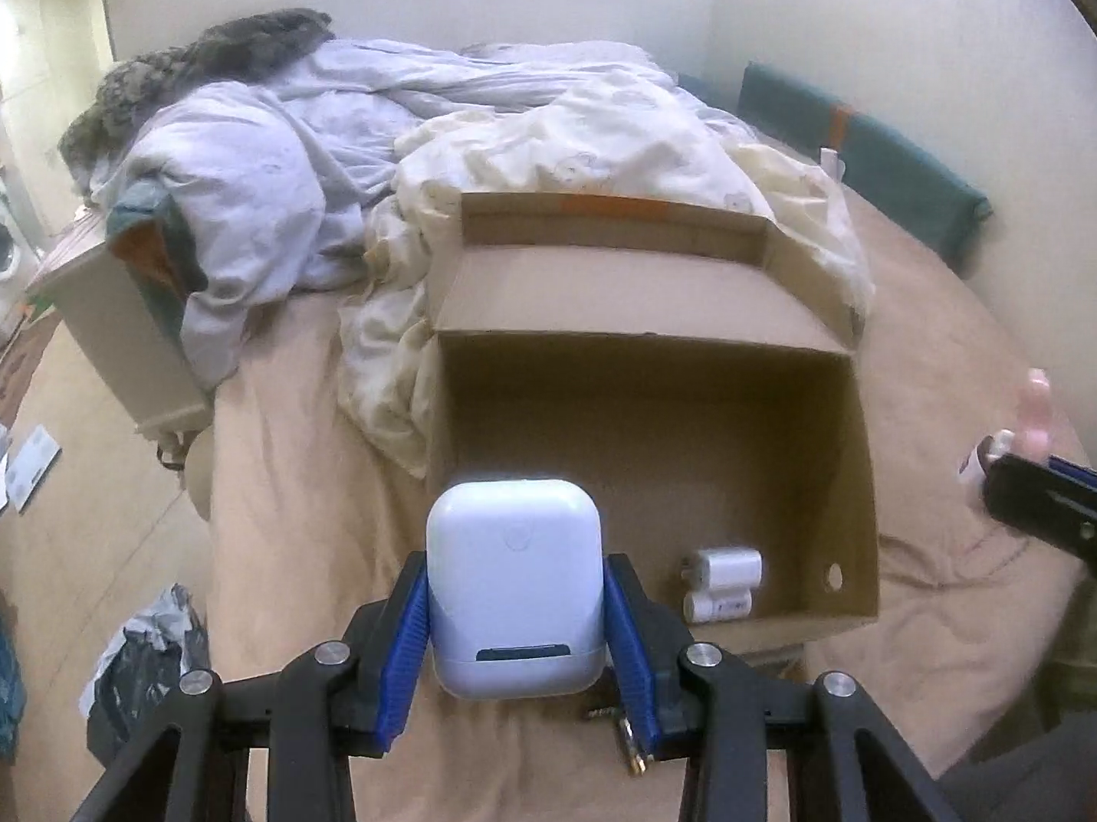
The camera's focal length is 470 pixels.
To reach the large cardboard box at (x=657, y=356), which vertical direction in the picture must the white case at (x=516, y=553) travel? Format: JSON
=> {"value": "up"}
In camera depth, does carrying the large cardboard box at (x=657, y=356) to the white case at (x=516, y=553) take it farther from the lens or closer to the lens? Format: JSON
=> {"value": "closer"}
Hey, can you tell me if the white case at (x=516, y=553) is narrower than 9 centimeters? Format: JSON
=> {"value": true}
